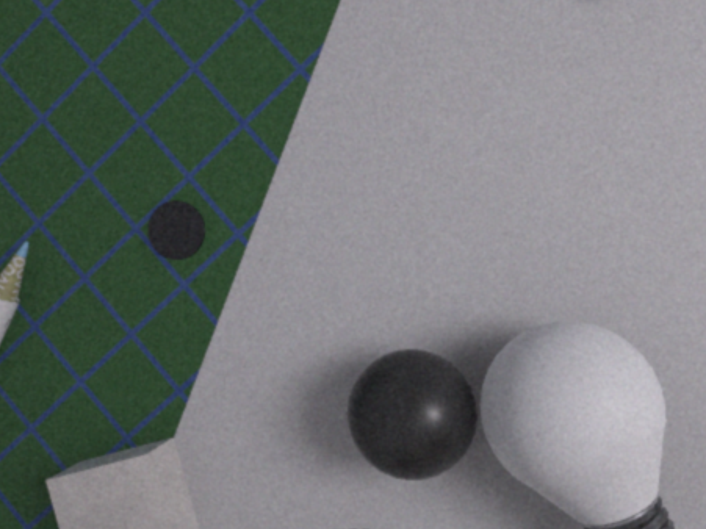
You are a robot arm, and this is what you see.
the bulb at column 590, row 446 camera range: 18.6 cm.
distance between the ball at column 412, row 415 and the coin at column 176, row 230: 11.6 cm.
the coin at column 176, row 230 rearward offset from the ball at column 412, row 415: 5.3 cm.
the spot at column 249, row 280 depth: 25.5 cm.
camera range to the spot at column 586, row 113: 23.8 cm.
